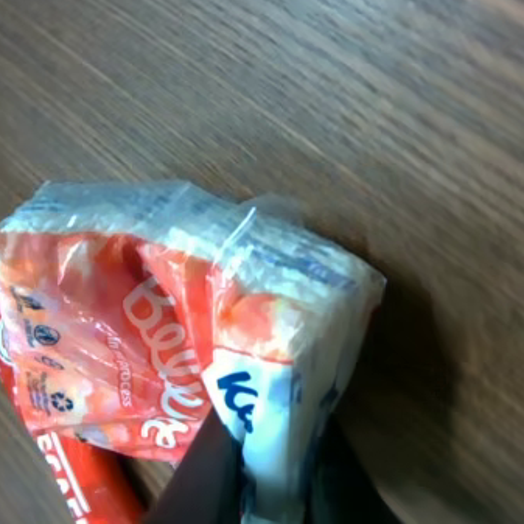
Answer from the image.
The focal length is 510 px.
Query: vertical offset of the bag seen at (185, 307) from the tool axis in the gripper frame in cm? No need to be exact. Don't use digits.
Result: Up three centimetres
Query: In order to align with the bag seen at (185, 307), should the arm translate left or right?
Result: Left
